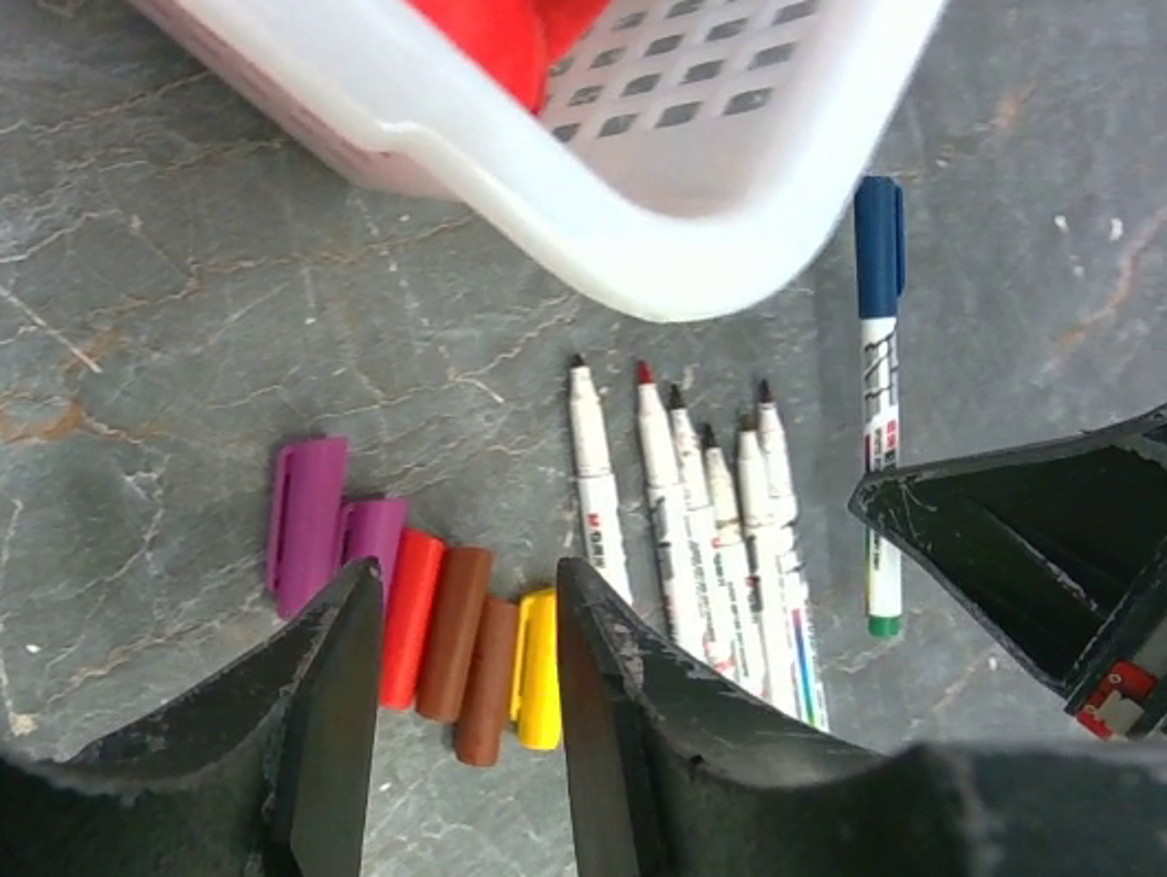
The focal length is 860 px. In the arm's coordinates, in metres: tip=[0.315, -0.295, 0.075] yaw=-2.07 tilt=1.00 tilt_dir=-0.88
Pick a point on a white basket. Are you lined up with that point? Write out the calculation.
White basket: pixel (718, 113)
Going straight down, the gripper lands at: (354, 555)
Error right in the image ≈ 0.033 m
Error up in the image ≈ 0.077 m
Image right, in the arm's axes = (cos(yaw), sin(yaw)) = (cos(-2.07), sin(-2.07)) = (-0.479, -0.878)
Image up, in the arm's axes = (-sin(yaw), cos(yaw)) = (0.878, -0.479)
Move = error right · image right + error up · image up = 0.033 · (-0.479, -0.878) + 0.077 · (0.878, -0.479) = (0.052, -0.066) m
New position = tip + move = (0.315, -0.295) + (0.052, -0.066) = (0.367, -0.361) m
Distance to move = √(0.052² + (-0.066)²) = 0.084 m
Lined up (within 0.02 m)? 0.084 ≥ 0.02, so no
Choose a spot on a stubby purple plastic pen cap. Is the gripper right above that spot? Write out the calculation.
Stubby purple plastic pen cap: pixel (302, 545)
Going straight down, the gripper lands at: (354, 555)
Error right in the image ≈ -0.012 m
Error up in the image ≈ 0.003 m
Image right, in the arm's axes = (cos(yaw), sin(yaw)) = (cos(-2.07), sin(-2.07)) = (-0.479, -0.878)
Image up, in the arm's axes = (-sin(yaw), cos(yaw)) = (0.878, -0.479)
Move = error right · image right + error up · image up = -0.012 · (-0.479, -0.878) + 0.003 · (0.878, -0.479) = (0.008, 0.009) m
New position = tip + move = (0.315, -0.295) + (0.008, 0.009) = (0.323, -0.286) m
Distance to move = √(0.008² + 0.009²) = 0.012 m
Lined up (within 0.02 m)? 0.012 < 0.02, so yes
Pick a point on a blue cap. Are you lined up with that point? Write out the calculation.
Blue cap: pixel (879, 230)
Going straight down, the gripper lands at: (354, 555)
Error right in the image ≈ 0.154 m
Error up in the image ≈ 0.089 m
Image right, in the arm's axes = (cos(yaw), sin(yaw)) = (cos(-2.07), sin(-2.07)) = (-0.479, -0.878)
Image up, in the arm's axes = (-sin(yaw), cos(yaw)) = (0.878, -0.479)
Move = error right · image right + error up · image up = 0.154 · (-0.479, -0.878) + 0.089 · (0.878, -0.479) = (0.004, -0.178) m
New position = tip + move = (0.315, -0.295) + (0.004, -0.178) = (0.319, -0.473) m
Distance to move = √(0.004² + (-0.178)²) = 0.178 m
Lined up (within 0.02 m)? 0.178 ≥ 0.02, so no
